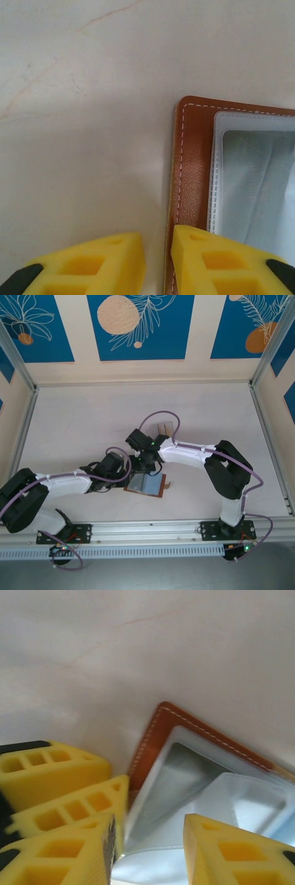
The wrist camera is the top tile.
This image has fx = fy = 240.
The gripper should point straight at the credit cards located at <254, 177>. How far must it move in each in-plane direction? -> right: 4.1 centimeters, then up: 1.8 centimeters
